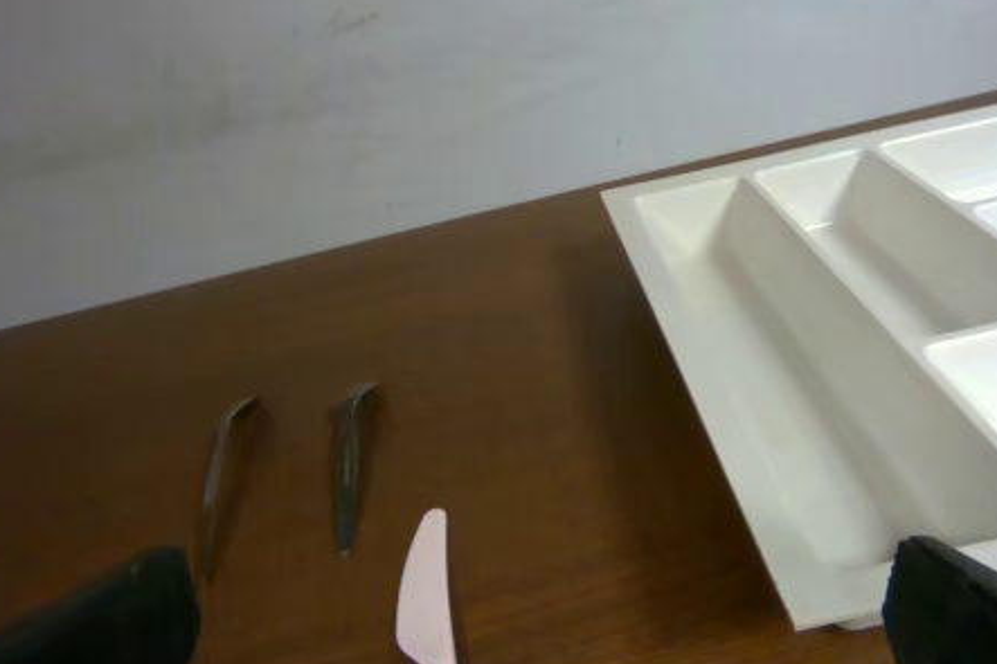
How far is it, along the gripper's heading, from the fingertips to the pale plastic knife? 13.9 cm
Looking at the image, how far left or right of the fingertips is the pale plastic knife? 5.0 cm left
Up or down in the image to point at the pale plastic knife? down
